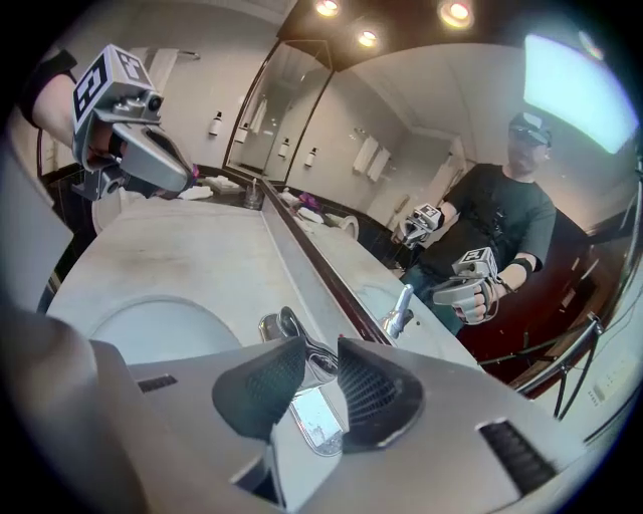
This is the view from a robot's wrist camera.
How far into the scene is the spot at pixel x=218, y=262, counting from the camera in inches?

Relative to the camera, the spot at pixel x=218, y=262 sits at a depth of 14.1 inches.

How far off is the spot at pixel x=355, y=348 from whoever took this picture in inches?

The camera sees the spot at pixel x=355, y=348 at a depth of 3.5 inches.

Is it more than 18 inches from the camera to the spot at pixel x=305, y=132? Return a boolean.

True

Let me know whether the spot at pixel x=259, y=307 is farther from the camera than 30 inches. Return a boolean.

False

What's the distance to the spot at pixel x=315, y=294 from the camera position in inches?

The distance from the camera to the spot at pixel x=315, y=294 is 13.0 inches.

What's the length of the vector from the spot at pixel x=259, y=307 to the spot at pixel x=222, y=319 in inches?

As the crow flies, the spot at pixel x=259, y=307 to the spot at pixel x=222, y=319 is 3.2 inches.

